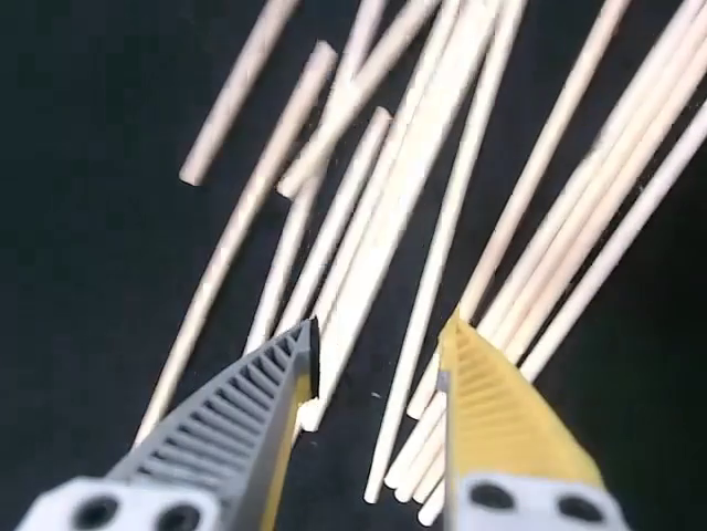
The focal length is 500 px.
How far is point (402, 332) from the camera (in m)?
0.19
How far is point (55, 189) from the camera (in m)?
0.23
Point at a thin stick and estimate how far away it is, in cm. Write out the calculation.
Location: (320, 63)
Opposite edges: (134, 442), (328, 46)
Span in the image = sqrt((328 - 134)**2 + (442 - 46)**2) = 441 px
Real span ~ 18.6 cm
Depth = focal length * real span / span in the image = 500 * 18.6 / 441 = 21.1 cm
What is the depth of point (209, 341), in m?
0.21
